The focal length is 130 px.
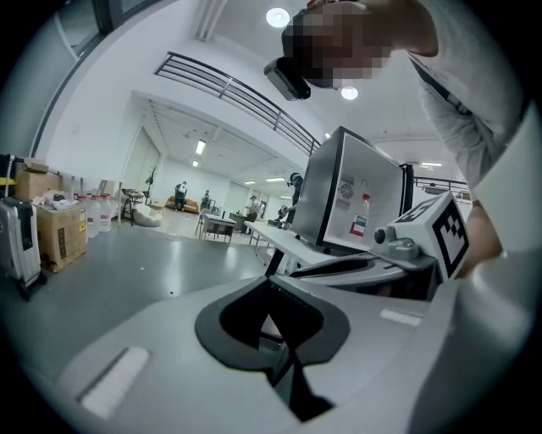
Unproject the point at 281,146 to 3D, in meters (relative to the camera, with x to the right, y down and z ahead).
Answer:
(0.376, -1.735, 3.076)

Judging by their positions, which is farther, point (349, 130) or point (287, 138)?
point (287, 138)

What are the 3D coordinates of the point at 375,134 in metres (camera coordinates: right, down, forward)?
(5.224, -3.791, 4.437)

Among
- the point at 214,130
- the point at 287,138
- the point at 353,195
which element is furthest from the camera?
the point at 287,138

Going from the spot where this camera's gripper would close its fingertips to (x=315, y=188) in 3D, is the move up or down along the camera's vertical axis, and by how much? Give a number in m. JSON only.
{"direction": "up", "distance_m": 0.163}

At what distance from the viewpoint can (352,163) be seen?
22.28 inches

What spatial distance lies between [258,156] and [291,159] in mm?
1236

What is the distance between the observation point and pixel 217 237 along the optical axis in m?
3.03

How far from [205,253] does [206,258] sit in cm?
16.1

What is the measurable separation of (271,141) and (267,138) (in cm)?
13.8

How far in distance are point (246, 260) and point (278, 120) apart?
140.09 inches

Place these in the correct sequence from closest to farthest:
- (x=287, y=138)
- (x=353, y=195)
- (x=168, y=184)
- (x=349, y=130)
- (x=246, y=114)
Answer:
(x=349, y=130) < (x=353, y=195) < (x=246, y=114) < (x=287, y=138) < (x=168, y=184)

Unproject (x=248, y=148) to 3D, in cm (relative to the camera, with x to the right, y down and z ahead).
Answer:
(-56.6, -196.6, 363.8)

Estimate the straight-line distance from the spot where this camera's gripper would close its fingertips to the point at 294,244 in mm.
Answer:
345

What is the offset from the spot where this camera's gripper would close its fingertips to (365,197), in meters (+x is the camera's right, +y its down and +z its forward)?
(0.452, -0.124, 0.398)

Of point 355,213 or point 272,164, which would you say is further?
point 272,164

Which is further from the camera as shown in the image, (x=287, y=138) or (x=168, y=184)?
(x=168, y=184)

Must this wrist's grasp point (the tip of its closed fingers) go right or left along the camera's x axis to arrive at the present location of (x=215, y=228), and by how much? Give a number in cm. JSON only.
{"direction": "left", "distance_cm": 115.4}

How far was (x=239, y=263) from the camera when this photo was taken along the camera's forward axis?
6.366ft

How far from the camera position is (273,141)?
2913 millimetres

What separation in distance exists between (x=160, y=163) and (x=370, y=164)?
7.45 meters

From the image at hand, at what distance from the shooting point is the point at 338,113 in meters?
4.10

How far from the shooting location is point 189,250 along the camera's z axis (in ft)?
5.95

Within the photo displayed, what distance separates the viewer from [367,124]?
4107 millimetres

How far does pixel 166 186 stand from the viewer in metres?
5.19

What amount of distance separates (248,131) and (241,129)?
163 mm

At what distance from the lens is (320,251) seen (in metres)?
0.42
